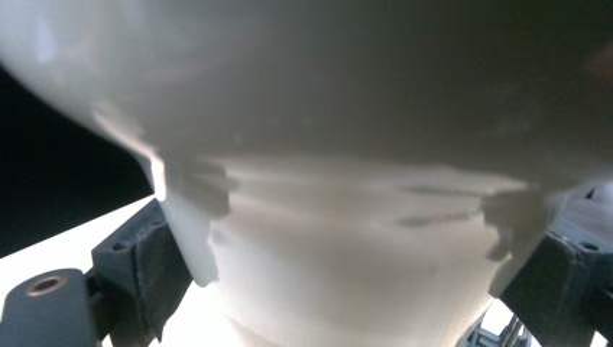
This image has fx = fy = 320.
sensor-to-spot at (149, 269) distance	68 mm
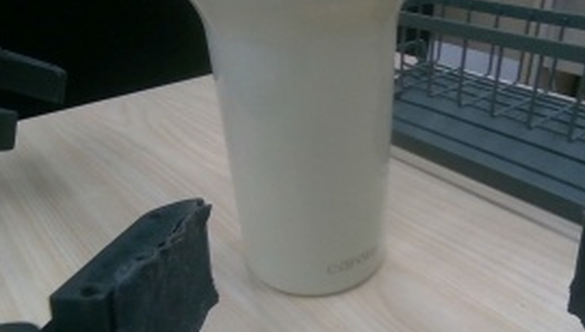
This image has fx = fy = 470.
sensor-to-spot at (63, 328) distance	66 mm
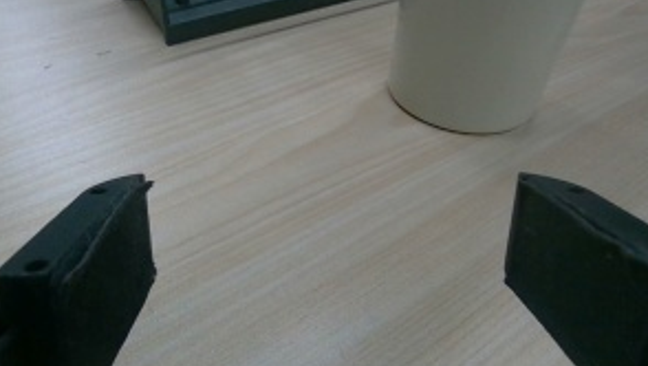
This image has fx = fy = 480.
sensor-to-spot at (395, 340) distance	157 mm
